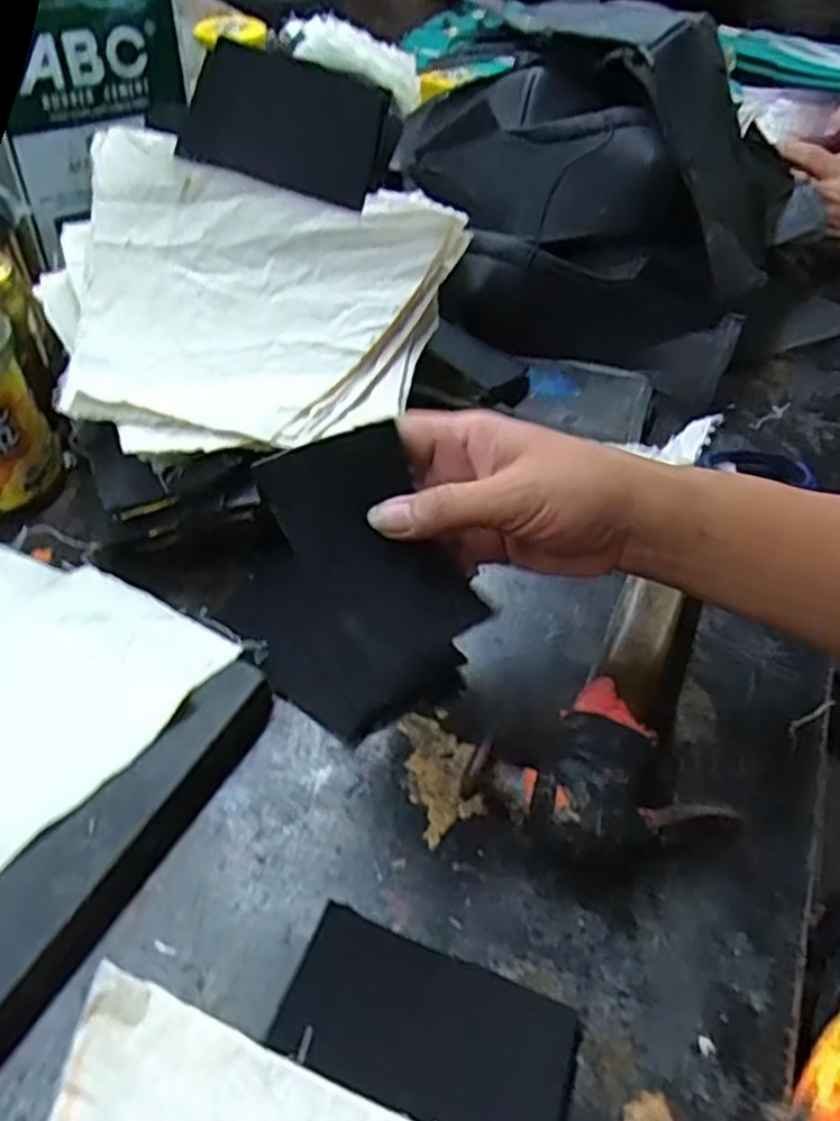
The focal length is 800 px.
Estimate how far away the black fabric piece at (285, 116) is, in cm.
44.9
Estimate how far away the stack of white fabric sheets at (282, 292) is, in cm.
45.4
